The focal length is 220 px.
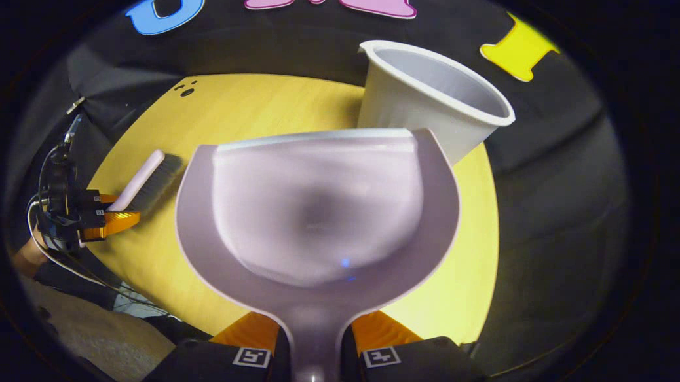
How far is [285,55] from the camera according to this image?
18.97 inches

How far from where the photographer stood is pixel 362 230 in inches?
6.21

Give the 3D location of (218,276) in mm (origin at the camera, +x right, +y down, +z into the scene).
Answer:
(-76, 61, 107)

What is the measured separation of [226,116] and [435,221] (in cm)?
53.4

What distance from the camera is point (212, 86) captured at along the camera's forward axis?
0.540m

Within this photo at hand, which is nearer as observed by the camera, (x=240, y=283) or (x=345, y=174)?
(x=240, y=283)

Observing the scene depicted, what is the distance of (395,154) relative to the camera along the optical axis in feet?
0.566

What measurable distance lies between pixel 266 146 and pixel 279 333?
6.16 inches

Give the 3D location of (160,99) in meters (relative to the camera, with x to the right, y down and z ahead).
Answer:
(-0.659, -0.427, 0.502)

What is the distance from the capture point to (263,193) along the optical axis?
0.164m

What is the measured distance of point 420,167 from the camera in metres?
0.170

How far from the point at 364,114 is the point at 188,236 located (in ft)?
0.977

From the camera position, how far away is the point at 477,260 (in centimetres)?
33.6

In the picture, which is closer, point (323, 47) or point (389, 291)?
point (389, 291)

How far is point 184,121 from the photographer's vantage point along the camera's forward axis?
1.431ft

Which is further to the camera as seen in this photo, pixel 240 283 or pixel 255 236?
pixel 255 236

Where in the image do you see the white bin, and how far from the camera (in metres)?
(432,106), 0.194 metres

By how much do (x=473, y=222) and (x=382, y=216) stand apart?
1.110 ft
